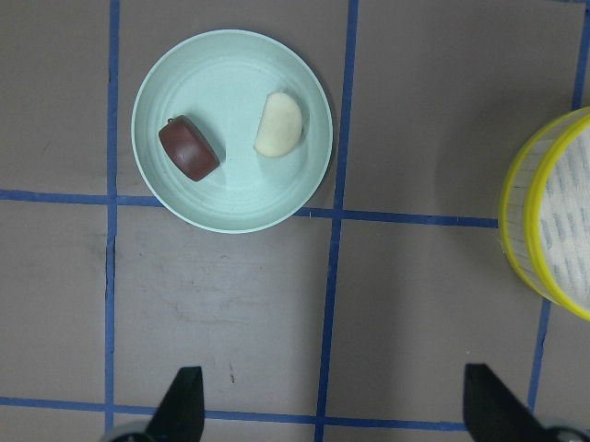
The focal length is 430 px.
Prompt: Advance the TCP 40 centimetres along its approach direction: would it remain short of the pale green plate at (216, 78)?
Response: No.

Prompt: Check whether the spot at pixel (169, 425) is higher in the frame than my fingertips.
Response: No.

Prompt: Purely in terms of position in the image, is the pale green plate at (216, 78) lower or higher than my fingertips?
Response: Higher.

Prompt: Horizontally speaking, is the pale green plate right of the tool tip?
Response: No.

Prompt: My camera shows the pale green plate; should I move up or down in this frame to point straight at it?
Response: Up.

